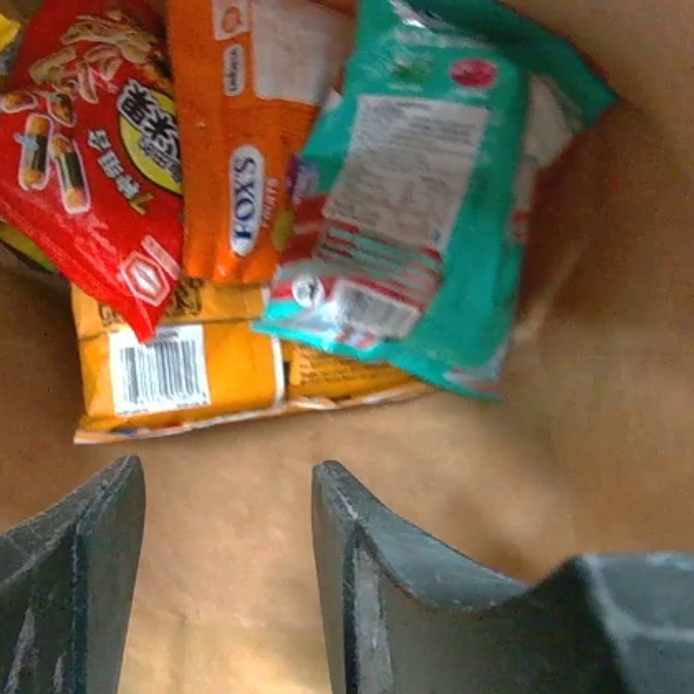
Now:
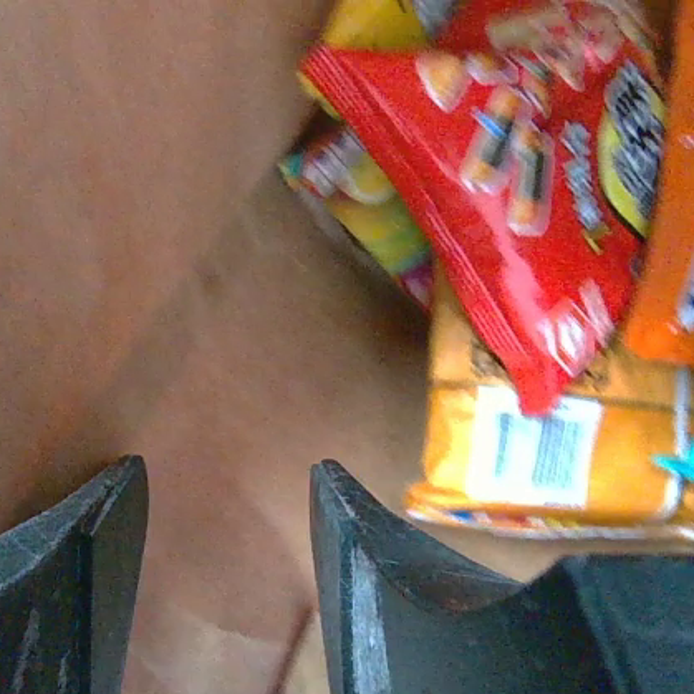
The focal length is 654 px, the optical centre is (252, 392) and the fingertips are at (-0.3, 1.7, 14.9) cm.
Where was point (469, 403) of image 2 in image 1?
[103, 347]
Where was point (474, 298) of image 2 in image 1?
[68, 268]
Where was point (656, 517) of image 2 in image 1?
[275, 400]
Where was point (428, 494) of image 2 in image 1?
[91, 423]
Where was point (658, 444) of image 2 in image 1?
[258, 346]
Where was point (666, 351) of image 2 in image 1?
[232, 273]
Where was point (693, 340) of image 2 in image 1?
[252, 261]
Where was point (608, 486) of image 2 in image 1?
[226, 384]
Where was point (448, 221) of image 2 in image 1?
[25, 217]
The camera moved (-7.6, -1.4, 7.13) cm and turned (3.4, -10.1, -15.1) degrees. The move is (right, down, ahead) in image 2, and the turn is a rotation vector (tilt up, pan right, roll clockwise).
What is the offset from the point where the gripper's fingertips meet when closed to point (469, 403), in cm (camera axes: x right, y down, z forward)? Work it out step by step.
Same point in image 1: (103, 347)
Lens distortion: small
Corrected for the turn = (103, 347) rotated by (-3.4, 10.1, 15.1) degrees = (231, 365)
Disparity in x = 231 - 469 = -238 px
Pixels from centre = 231 - 252 = -21 px
Depth = (focal length × move right - pixels from centre × move ahead) / disparity = (654 × (-7.6) - (-21) × 7.13) / (-238) = (-4970.4 - (-149.73)) / (-238) = -4820.67 / (-238) = 20.3 cm
Right of the camera = (x - centre x) × depth / focal length = (469 - 252) × 20.3 / 654 = 6.7 cm
Down from the camera = (y - centre y) × depth / focal length = (403 - 392) × 20.3 / 654 = 0.3 cm
From the fingertips = (right, down, depth) - fingertips = (6.7, 0.3, 20.3) - (-0.3, 1.7, 14.9) = (7.0, -1.4, 5.4) cm
Would closing now pinch that exact spot? no
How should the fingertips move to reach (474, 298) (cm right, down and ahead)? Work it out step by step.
Same point in image 1: (68, 268)
Lens distortion: small
Corrected for the turn = (68, 268) rotated by (-3.4, 10.1, 15.1) degrees = (219, 283)
Disparity in x = 219 - 474 = -255 px
Pixels from centre = 219 - 252 = -33 px
Depth = (focal length × move right - pixels from centre × move ahead) / disparity = (654 × (-7.6) - (-33) × 7.13) / (-255) = (-4970.4 - (-235.29)) / (-255) = -4735.11 / (-255) = 18.6 cm
Right of the camera = (x - centre x) × depth / focal length = (474 - 252) × 18.6 / 654 = 6.3 cm
Down from the camera = (y - centre y) × depth / focal length = (298 - 392) × 18.6 / 654 = -2.7 cm
From the fingertips = (right, down, depth) - fingertips = (6.3, -2.7, 18.6) - (-0.3, 1.7, 14.9) = (6.6, -4.4, 3.7) cm
Would closing now pinch that exact spot? no
